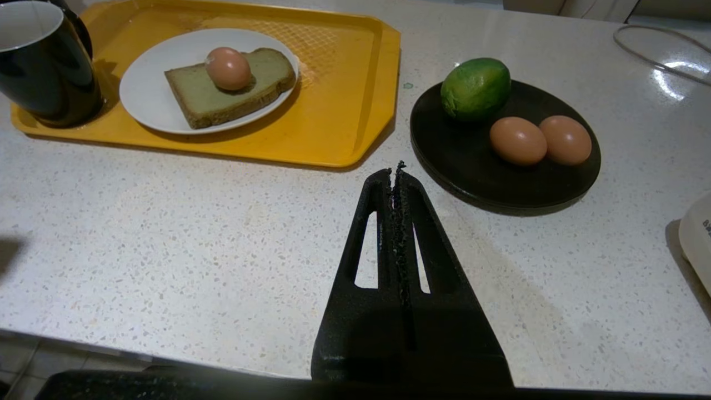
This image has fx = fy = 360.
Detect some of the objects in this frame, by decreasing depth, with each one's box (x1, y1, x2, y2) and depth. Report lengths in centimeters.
1. yellow tray: [12, 0, 400, 167]; 42.1 cm
2. white plate: [119, 28, 299, 134]; 40.0 cm
3. bread slice: [165, 48, 296, 129]; 37.3 cm
4. brown egg: [205, 47, 252, 91]; 37.2 cm
5. black round plate: [410, 81, 601, 208]; 36.5 cm
6. green avocado: [440, 58, 511, 122]; 35.6 cm
7. brown egg: [539, 116, 592, 166]; 34.6 cm
8. brown egg: [490, 117, 547, 166]; 34.0 cm
9. black mug: [0, 1, 103, 127]; 33.4 cm

